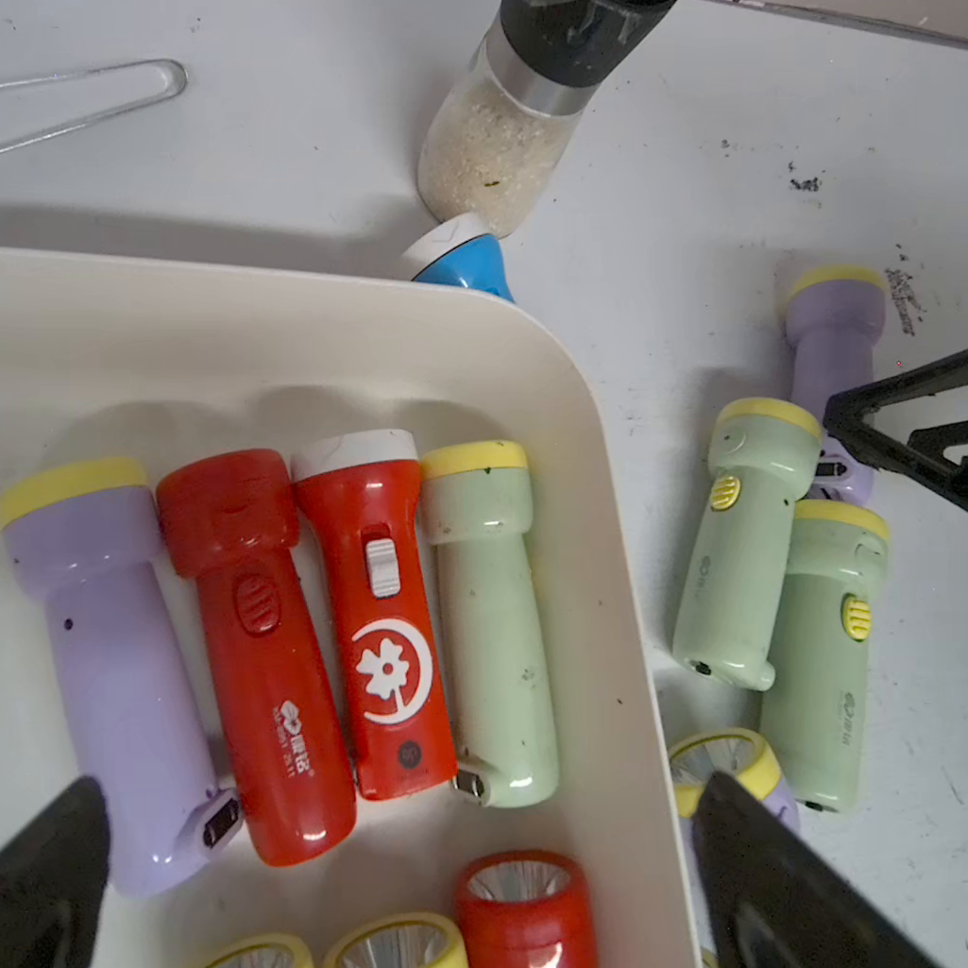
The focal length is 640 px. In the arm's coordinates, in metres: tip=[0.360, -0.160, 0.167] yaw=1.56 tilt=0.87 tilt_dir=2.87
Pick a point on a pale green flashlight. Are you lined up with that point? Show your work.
Pale green flashlight: at (492, 631)
Going straight down, the gripper lands at: (292, 748)
Offset right in the picture ≈ 0.070 m
Offset up in the picture ≈ 0.034 m
Picture right, in the arm's axes = (cos(yaw), sin(yaw)) = (cos(1.56), sin(1.56)) = (0.011, 1.000)
Picture up, in the arm's axes = (-sin(yaw), cos(yaw)) = (-1.000, 0.011)
Move = offset right × picture right + offset up × picture up = 0.070 × (0.011, 1.000) + 0.034 × (-1.000, 0.011) = (-0.033, 0.070) m
Goal = tip + move = (0.360, -0.160) + (-0.033, 0.070) = (0.327, -0.090) m
Distance to move = √((-0.033)² + 0.070²) = 0.077 m
Lined up (within 0.02 m)? 0.077 ≥ 0.02, so no
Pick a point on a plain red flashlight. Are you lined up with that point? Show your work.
Plain red flashlight: at (256, 660)
Going straight down, the gripper lands at: (292, 748)
Offset right in the picture ≈ -0.012 m
Offset up in the picture ≈ 0.024 m
Picture right, in the arm's axes = (cos(yaw), sin(yaw)) = (cos(1.56), sin(1.56)) = (0.011, 1.000)
Picture up, in the arm's axes = (-sin(yaw), cos(yaw)) = (-1.000, 0.011)
Move = offset right × picture right + offset up × picture up = -0.012 × (0.011, 1.000) + 0.024 × (-1.000, 0.011) = (-0.024, -0.012) m
Goal = tip + move = (0.360, -0.160) + (-0.024, -0.012) = (0.336, -0.172) m
Distance to move = √((-0.024)² + (-0.012)²) = 0.027 m
Lined up (within 0.02 m)? 0.027 ≥ 0.02, so no
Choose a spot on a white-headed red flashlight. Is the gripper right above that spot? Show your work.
White-headed red flashlight: at (382, 631)
Going straight down, the gripper lands at: (292, 748)
Offset right in the picture ≈ 0.029 m
Offset up in the picture ≈ 0.033 m
Picture right, in the arm's axes = (cos(yaw), sin(yaw)) = (cos(1.56), sin(1.56)) = (0.011, 1.000)
Picture up, in the arm's axes = (-sin(yaw), cos(yaw)) = (-1.000, 0.011)
Move = offset right × picture right + offset up × picture up = 0.029 × (0.011, 1.000) + 0.033 × (-1.000, 0.011) = (-0.033, 0.029) m
Goal = tip + move = (0.360, -0.160) + (-0.033, 0.029) = (0.327, -0.131) m
Distance to move = √((-0.033)² + 0.029²) = 0.044 m
Lined up (within 0.02 m)? 0.044 ≥ 0.02, so no
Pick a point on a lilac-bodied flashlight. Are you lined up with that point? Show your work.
Lilac-bodied flashlight: at (108, 671)
Going straight down, the gripper lands at: (292, 748)
Offset right in the picture ≈ -0.055 m
Offset up in the picture ≈ 0.020 m
Picture right, in the arm's axes = (cos(yaw), sin(yaw)) = (cos(1.56), sin(1.56)) = (0.011, 1.000)
Picture up, in the arm's axes = (-sin(yaw), cos(yaw)) = (-1.000, 0.011)
Move = offset right × picture right + offset up × picture up = -0.055 × (0.011, 1.000) + 0.020 × (-1.000, 0.011) = (-0.021, -0.055) m
Goal = tip + move = (0.360, -0.160) + (-0.021, -0.055) = (0.339, -0.215) m
Distance to move = √((-0.021)² + (-0.055)²) = 0.059 m
Lined up (within 0.02 m)? 0.059 ≥ 0.02, so no
